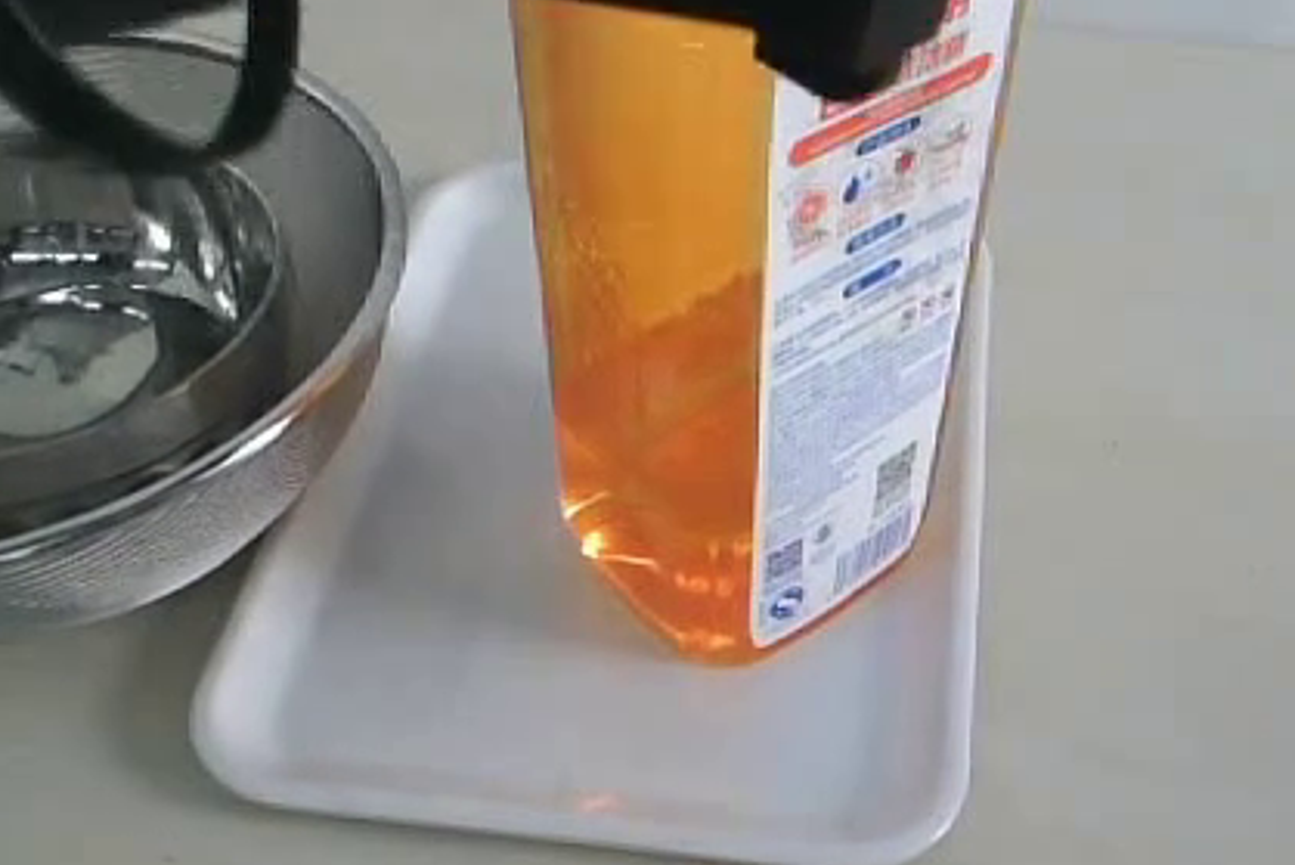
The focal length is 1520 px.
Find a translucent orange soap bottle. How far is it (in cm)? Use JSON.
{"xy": [754, 243], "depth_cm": 29.3}
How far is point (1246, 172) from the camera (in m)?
0.559
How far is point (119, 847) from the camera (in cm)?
36.8
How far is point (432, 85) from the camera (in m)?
0.592
